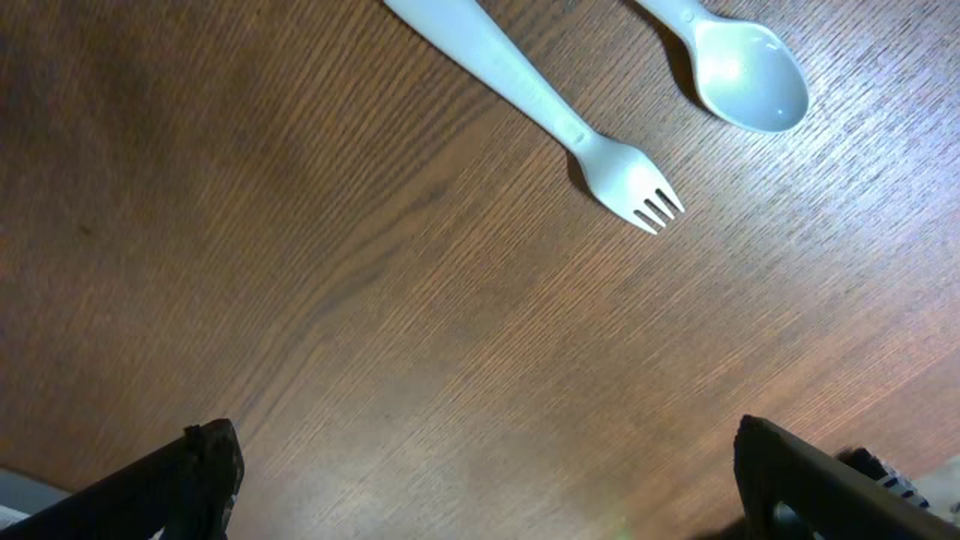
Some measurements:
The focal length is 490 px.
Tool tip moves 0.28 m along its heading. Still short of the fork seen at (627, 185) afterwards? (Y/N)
N

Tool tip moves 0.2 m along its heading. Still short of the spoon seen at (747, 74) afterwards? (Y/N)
N

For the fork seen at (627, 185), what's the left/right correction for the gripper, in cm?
Just about 6.3 cm right.

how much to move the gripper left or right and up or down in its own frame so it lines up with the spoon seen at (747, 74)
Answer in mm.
Shift 104 mm right and 62 mm up.

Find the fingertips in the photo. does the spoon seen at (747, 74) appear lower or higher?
The spoon seen at (747, 74) is higher in the photo.

